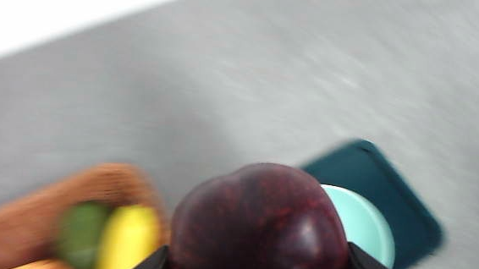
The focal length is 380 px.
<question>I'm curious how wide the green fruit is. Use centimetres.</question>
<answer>~4.0 centimeters.</answer>
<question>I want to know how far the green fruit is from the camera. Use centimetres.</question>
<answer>~36.7 centimeters.</answer>
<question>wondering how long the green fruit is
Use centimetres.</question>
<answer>~6.4 centimeters.</answer>
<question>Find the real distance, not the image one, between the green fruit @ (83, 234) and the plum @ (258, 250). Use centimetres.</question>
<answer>~32.0 centimeters.</answer>
